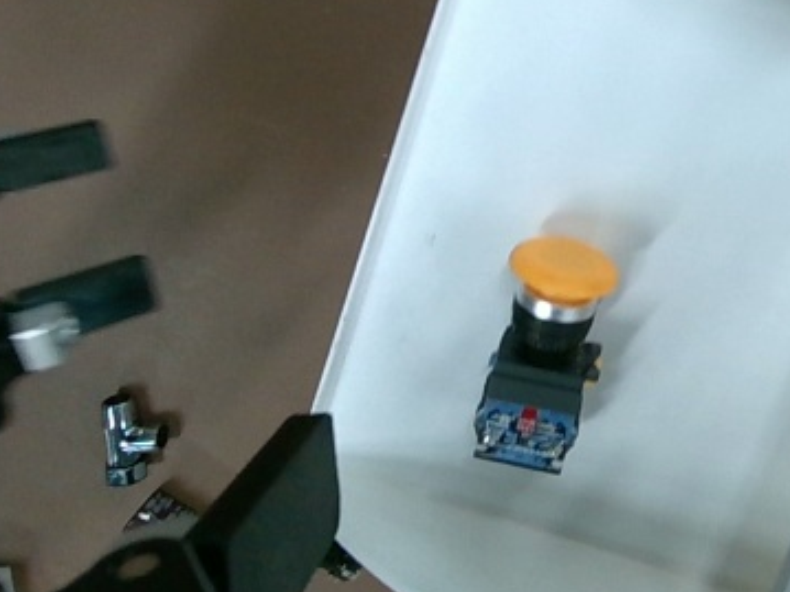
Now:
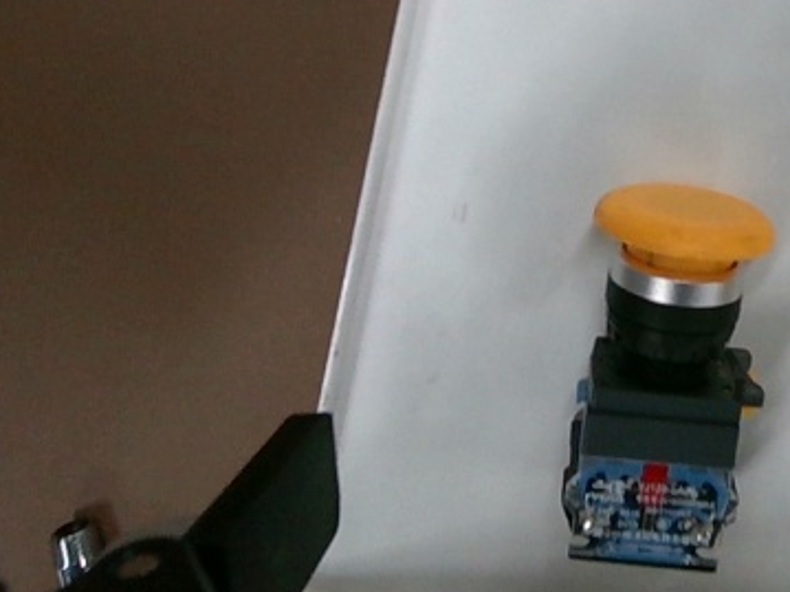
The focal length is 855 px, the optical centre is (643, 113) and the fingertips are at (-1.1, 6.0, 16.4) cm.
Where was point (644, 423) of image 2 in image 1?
[526, 384]
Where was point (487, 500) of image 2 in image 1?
[427, 417]
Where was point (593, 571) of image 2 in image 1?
[487, 466]
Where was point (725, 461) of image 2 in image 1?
[573, 410]
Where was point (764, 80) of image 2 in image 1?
[627, 183]
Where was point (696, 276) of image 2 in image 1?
[564, 303]
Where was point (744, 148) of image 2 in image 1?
[610, 223]
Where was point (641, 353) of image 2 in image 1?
[528, 343]
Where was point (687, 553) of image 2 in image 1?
[544, 462]
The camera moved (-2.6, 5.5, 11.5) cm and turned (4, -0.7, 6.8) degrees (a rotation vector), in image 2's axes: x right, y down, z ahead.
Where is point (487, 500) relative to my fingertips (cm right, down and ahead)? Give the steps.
Same point in image 1: (427, 417)
Lens distortion: small, but the point shifts too little to triangulate reliably
Estimated depth ≈ 21.3 cm
Right of the camera = (x - centre x) · depth / focal length = (487 - 643) · 21.3 / 855 = -3.9 cm
Down from the camera = (y - centre y) · depth / focal length = (500 - 113) · 21.3 / 855 = 9.6 cm
Offset = (right, down, depth) - fingertips = (-3.9, 9.6, 21.3) - (-1.1, 6.0, 16.4) = (-2.8, 3.6, 4.9) cm
Between the fingers? no
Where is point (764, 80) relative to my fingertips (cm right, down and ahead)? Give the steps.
Same point in image 1: (627, 183)
Lens distortion: small
Without the rotation = (627, 183) rotated by (-4, 0.7, -6.8) degrees = (649, 244)
Parallax in y = 244 - 80 = 164 px
Pixels from centre = 244 - 113 = 131 px
Depth = (focal length · move down - pixels from centre · move ahead) / parallax = (855 · 5.5 - 131 · 11.5) / 164 = (4702.5 - 1506.5) / 164 = 3196 / 164 = 19.5 cm
Right of the camera = (x - centre x) · depth / focal length = (764 - 643) · 19.5 / 855 = 2.8 cm
Down from the camera = (y - centre y) · depth / focal length = (80 - 113) · 19.5 / 855 = -0.8 cm
Offset = (right, down, depth) - fingertips = (2.8, -0.8, 19.5) - (-1.1, 6.0, 16.4) = (3.9, -6.8, 3.1) cm
Between the fingers? no
